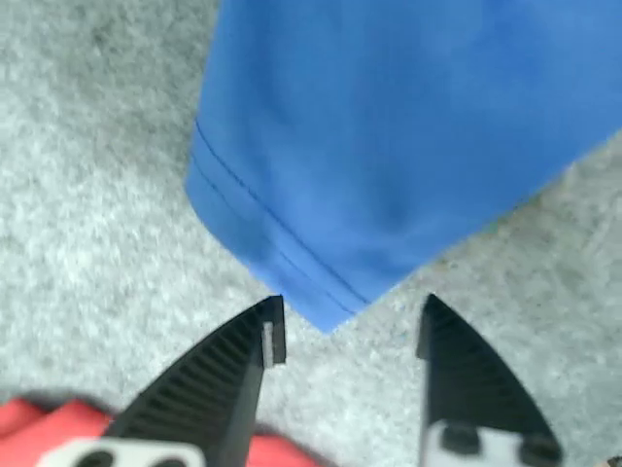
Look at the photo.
- At what distance from the camera does the point at [431, 121] appear?
- Approximately 0.130 meters.
- Estimate depth: the point at [529, 202].
- Roughly 0.149 meters from the viewpoint.
- From the camera's viewpoint, is the point at [562, 340] closer in than the point at [18, 302]?
- no
